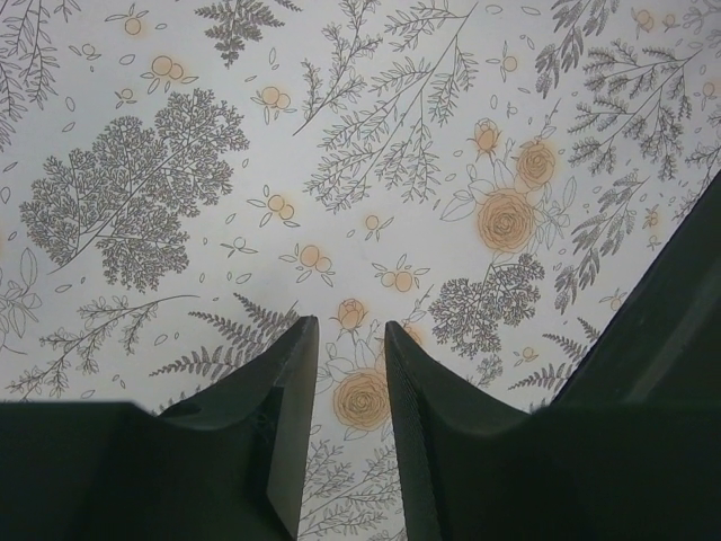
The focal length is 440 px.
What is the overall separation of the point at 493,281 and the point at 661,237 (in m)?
0.130

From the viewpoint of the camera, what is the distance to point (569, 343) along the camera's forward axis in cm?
30.4

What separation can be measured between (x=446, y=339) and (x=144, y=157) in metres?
0.211

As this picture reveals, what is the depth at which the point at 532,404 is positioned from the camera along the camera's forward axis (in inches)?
11.98

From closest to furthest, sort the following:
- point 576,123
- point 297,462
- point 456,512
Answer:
point 456,512
point 297,462
point 576,123

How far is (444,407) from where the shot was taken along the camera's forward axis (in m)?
0.076

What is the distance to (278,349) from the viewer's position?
4.38 inches

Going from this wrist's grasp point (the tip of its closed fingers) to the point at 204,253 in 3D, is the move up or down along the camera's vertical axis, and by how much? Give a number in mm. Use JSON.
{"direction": "up", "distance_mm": 30}

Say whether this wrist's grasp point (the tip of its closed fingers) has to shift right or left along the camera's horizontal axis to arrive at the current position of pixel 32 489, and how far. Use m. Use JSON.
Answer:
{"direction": "left", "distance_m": 0.020}

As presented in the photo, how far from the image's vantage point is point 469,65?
0.883ft

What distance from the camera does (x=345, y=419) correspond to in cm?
28.2

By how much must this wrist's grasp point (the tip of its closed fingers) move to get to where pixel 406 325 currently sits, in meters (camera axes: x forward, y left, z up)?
(0.132, -0.036, -0.014)

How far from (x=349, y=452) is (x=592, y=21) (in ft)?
1.041

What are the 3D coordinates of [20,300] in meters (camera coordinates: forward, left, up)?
(0.241, 0.183, -0.014)

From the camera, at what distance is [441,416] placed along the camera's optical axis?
0.226 ft

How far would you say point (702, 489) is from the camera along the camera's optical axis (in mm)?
30

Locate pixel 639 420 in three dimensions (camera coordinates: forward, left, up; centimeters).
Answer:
(3.3, -2.2, -1.1)

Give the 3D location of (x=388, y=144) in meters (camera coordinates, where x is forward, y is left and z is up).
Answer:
(0.266, -0.022, 0.078)

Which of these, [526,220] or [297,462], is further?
[526,220]

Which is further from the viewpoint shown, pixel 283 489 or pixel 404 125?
pixel 404 125

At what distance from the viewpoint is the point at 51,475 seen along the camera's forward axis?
0.099ft

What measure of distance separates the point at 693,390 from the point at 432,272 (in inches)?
8.99

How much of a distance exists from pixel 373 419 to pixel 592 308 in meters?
0.169

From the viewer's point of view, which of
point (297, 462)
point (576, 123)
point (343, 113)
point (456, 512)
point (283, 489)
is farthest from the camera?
point (576, 123)

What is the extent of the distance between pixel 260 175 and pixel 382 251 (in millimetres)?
85

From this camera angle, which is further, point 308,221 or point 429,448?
point 308,221

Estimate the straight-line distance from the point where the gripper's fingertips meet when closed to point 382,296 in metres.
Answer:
0.129
